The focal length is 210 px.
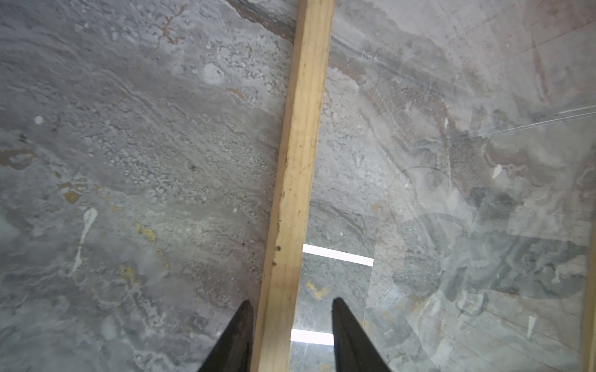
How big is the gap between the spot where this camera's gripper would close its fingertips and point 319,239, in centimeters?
4.4

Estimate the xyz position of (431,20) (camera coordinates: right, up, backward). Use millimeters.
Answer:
(97, 112, -145)

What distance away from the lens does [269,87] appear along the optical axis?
0.383 ft

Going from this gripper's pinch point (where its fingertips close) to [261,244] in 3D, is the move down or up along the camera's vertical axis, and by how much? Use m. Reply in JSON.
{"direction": "up", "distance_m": 0.023}

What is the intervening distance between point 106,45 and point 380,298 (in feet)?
0.65

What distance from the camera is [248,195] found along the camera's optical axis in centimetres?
11.5

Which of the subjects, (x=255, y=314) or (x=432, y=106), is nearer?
(x=255, y=314)

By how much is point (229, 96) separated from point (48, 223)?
0.322 feet

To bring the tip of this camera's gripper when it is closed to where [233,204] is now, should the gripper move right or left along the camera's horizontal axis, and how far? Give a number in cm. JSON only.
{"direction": "left", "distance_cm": 3.1}

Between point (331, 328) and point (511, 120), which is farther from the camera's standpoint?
point (511, 120)

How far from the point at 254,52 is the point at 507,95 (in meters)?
0.20

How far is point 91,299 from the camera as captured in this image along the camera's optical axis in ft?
0.32

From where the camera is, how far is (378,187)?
0.14m

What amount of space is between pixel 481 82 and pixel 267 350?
0.23 meters

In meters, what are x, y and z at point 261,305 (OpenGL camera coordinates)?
(-0.015, -0.053, -0.105)

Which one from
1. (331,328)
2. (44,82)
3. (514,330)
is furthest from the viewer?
(514,330)

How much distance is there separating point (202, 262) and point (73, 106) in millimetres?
89

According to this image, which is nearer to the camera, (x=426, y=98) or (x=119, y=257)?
(x=119, y=257)

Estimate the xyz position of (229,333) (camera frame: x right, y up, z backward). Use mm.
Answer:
(-22, -47, -74)

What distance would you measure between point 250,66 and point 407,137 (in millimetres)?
109

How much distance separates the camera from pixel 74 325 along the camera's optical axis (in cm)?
9.6

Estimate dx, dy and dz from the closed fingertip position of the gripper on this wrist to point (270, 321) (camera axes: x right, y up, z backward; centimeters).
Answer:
(-1.0, -0.8, -0.7)

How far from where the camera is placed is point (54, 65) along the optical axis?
0.09 metres

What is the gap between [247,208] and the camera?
11.5 centimetres

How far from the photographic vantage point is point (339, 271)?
131mm

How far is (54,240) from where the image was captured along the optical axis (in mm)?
93

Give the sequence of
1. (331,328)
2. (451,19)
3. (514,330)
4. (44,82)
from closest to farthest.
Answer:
(44,82)
(331,328)
(451,19)
(514,330)
